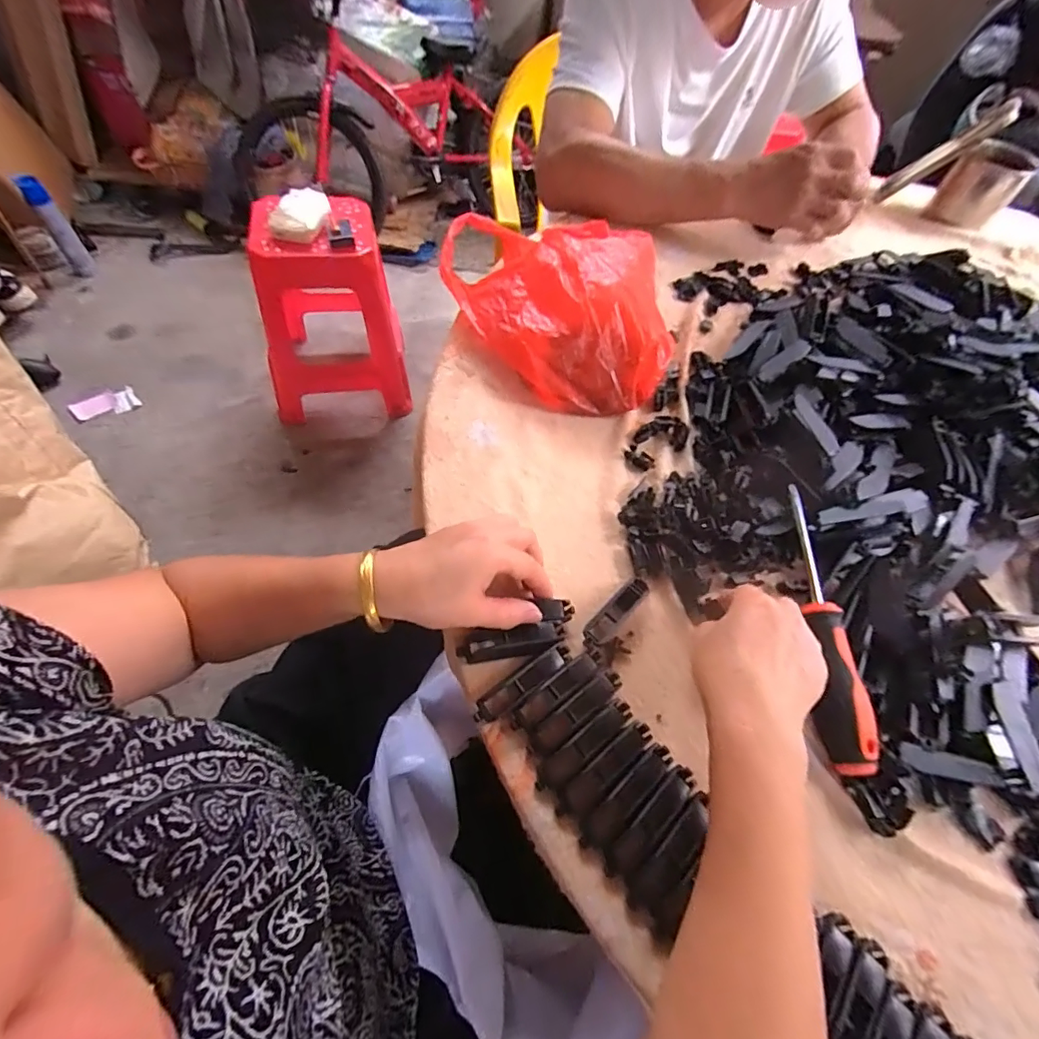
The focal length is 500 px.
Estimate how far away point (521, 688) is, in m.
0.327
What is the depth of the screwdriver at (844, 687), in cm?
35.7
